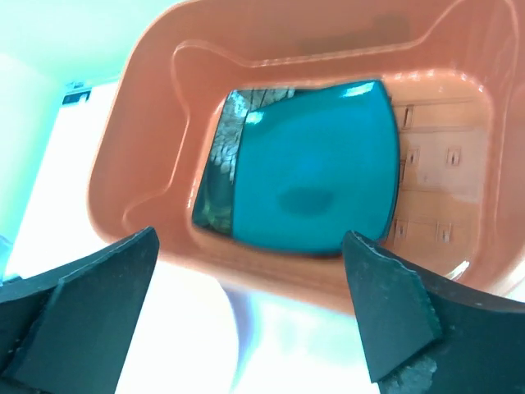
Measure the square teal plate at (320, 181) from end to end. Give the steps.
Physical size: about 18.3 cm
Edges: (315, 89), (315, 254)
Apparent size = 254 - 89 = 165 px
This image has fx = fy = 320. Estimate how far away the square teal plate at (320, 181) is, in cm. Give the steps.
Depth = focal length * physical size / apparent size = 320 * 18.3 / 165 = 35.5 cm
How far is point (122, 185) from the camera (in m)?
0.366
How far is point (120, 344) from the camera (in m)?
0.113
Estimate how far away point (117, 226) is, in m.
0.341
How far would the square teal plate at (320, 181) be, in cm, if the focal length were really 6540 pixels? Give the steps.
Depth = focal length * physical size / apparent size = 6540 * 18.3 / 165 = 725.3 cm
